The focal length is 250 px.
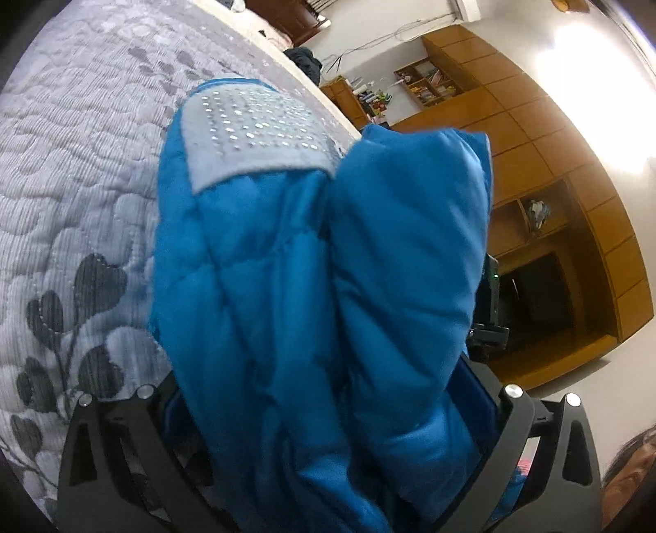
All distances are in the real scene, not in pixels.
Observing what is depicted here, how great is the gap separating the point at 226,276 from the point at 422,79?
3585 mm

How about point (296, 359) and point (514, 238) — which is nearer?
point (296, 359)

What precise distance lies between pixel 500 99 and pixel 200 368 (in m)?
2.646

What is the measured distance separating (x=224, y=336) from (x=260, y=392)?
2.0cm

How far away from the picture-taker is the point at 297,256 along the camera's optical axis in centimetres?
6.4

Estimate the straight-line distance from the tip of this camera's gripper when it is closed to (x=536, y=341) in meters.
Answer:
2.746

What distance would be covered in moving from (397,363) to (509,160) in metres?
2.186

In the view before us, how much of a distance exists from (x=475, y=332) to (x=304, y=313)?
0.535ft

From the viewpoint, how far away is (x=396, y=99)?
274.4 centimetres

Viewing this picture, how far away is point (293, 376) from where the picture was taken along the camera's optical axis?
61 mm

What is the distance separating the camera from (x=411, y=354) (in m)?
0.060

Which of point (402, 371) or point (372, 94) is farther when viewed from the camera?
point (372, 94)

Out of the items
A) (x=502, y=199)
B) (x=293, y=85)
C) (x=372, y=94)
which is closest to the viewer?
(x=293, y=85)

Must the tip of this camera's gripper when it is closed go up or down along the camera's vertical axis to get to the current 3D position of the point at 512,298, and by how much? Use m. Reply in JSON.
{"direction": "down", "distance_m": 0.267}

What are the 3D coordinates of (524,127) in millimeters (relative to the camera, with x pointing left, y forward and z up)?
(-1633, 1388, 1211)

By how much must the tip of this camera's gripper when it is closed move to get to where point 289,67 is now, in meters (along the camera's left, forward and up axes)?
(0.095, 0.306, 0.503)

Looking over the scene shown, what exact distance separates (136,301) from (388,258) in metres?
0.097

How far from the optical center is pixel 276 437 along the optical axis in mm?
63

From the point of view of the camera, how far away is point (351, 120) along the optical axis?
2291 mm

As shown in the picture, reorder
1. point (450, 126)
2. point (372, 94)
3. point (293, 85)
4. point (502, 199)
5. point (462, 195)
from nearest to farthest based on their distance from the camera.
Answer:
1. point (462, 195)
2. point (293, 85)
3. point (502, 199)
4. point (450, 126)
5. point (372, 94)

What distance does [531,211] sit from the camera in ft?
4.837

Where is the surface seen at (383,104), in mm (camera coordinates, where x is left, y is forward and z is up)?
(-717, 2812, 2234)

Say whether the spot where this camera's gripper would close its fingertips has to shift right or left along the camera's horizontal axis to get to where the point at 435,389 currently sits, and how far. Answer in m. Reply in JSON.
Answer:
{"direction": "right", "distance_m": 0.028}

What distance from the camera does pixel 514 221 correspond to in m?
1.668

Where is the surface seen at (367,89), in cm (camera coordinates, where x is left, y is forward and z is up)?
(-49.5, 270.3, 240.4)

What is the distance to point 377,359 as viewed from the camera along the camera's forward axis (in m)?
0.062
